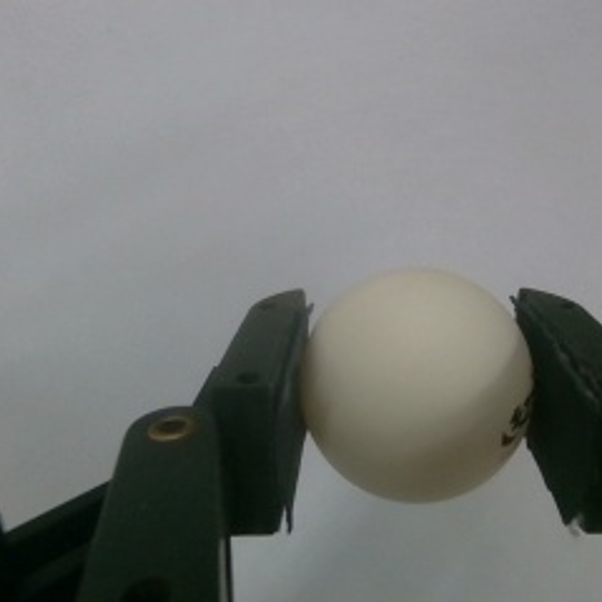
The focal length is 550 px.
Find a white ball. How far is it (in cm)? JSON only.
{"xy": [417, 382], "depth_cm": 7.2}
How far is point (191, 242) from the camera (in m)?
0.235
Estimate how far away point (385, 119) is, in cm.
29.0
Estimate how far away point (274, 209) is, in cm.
25.1
